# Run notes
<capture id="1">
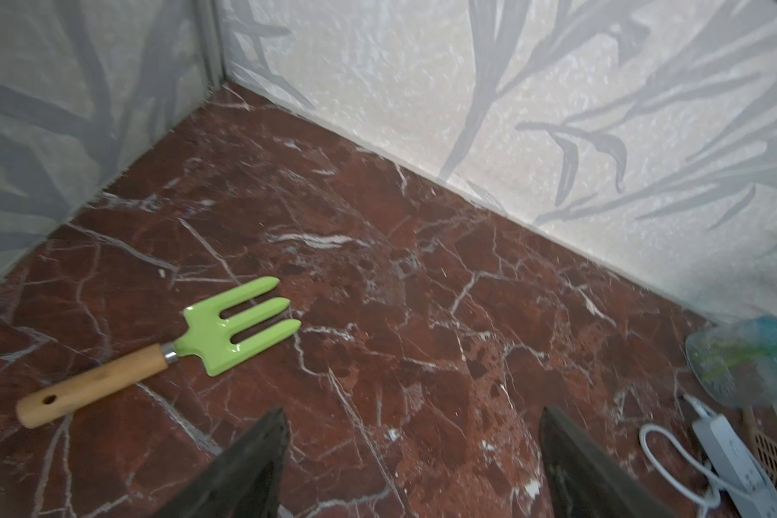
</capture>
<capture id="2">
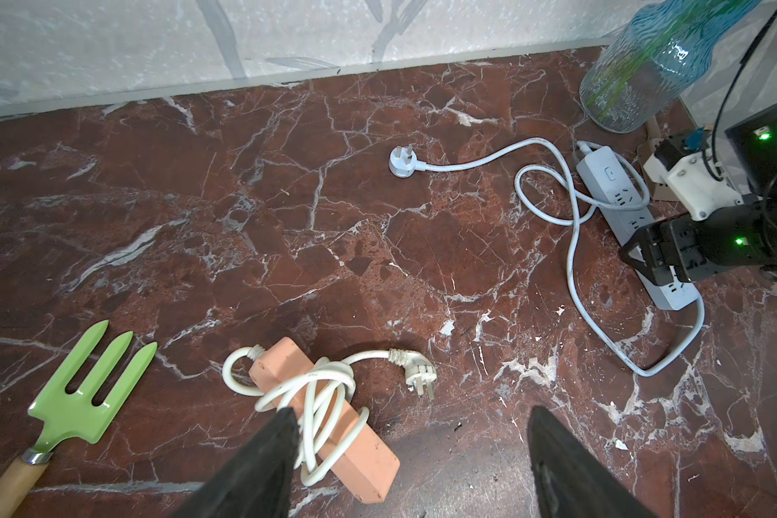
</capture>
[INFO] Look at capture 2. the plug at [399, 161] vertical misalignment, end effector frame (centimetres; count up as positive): 2.1
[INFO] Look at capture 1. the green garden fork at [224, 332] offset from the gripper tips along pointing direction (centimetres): 15.9
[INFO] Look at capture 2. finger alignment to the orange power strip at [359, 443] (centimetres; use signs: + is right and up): (-4.7, -16.5)
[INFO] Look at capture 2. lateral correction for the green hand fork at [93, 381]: left
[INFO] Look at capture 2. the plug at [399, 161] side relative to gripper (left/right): left
